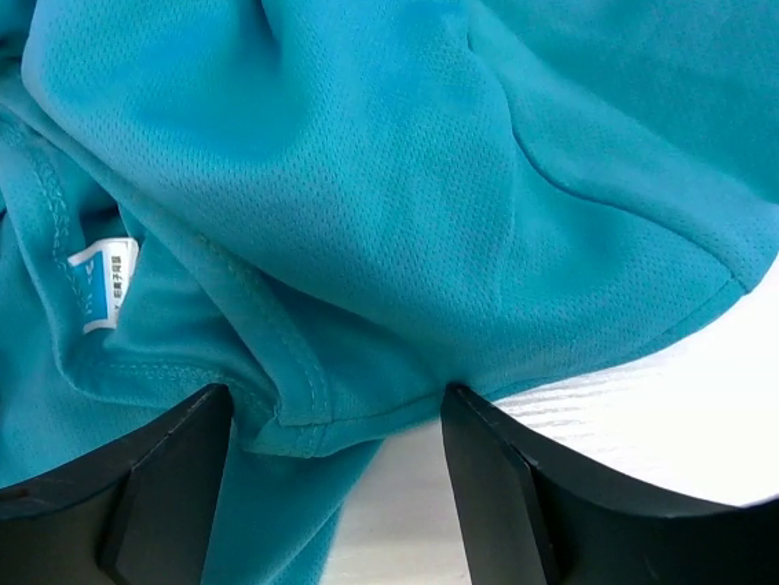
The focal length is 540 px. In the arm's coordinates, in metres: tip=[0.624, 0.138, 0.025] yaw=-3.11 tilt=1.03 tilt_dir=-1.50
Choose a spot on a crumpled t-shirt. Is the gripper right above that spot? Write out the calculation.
Crumpled t-shirt: at (380, 186)
Where the gripper would land: (334, 397)
Gap right in the picture ≈ 0.014 m
Gap up in the picture ≈ 0.044 m
Picture right, in the arm's axes = (cos(yaw), sin(yaw)) = (cos(-3.11), sin(-3.11)) = (-1.000, -0.032)
Picture up, in the arm's axes = (-sin(yaw), cos(yaw)) = (0.032, -1.000)
Move = gap right × picture right + gap up × picture up = 0.014 × (-1.000, -0.032) + 0.044 × (0.032, -1.000) = (-0.013, -0.044) m
New position = tip + move = (0.624, 0.138) + (-0.013, -0.044) = (0.611, 0.094) m
Length of the move = √((-0.013)² + (-0.044)²) = 0.046 m
Lined up (within 0.02 m)? 0.046 ≥ 0.02, so no
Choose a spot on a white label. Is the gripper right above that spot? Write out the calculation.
White label: at (102, 282)
Where the gripper would land: (334, 397)
Gap right in the picture ≈ -0.064 m
Gap up in the picture ≈ 0.033 m
Picture right, in the arm's axes = (cos(yaw), sin(yaw)) = (cos(-3.11), sin(-3.11)) = (-1.000, -0.032)
Picture up, in the arm's axes = (-sin(yaw), cos(yaw)) = (0.032, -1.000)
Move = gap right × picture right + gap up × picture up = -0.064 × (-1.000, -0.032) + 0.033 × (0.032, -1.000) = (0.065, -0.031) m
New position = tip + move = (0.624, 0.138) + (0.065, -0.031) = (0.689, 0.107) m
Length of the move = √(0.065² + (-0.031)²) = 0.072 m
Lined up (within 0.02 m)? 0.072 ≥ 0.02, so no
